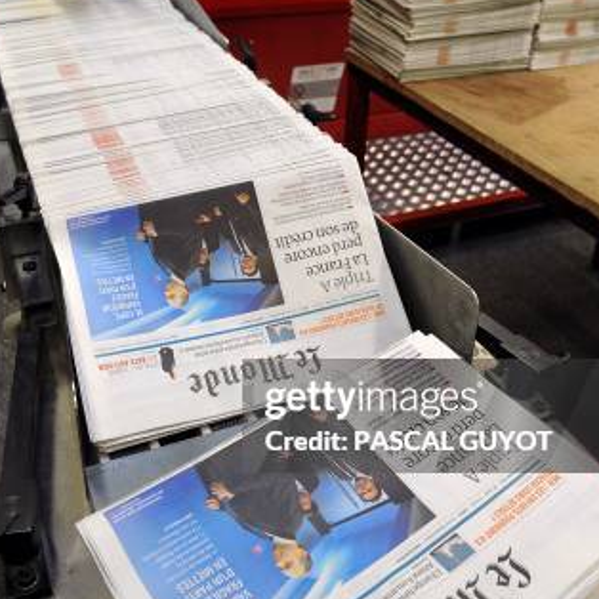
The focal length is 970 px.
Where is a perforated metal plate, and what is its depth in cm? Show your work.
Position in the image: (430, 178)
Edge pixels: (365, 168), (523, 193)
Span in the image = √((523 - 365)² + (193 - 168)²) = 160 px
Actual span ≈ 32.8 cm
Distance = focal length · actual span / span in the image = 970 · 32.8 / 160 = 198.8 cm
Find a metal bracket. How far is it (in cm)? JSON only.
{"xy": [21, 420], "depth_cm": 72.4}
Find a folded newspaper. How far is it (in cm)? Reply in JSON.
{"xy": [361, 575], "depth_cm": 61.3}
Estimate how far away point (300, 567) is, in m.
0.616
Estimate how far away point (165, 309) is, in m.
0.754
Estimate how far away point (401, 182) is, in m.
1.969
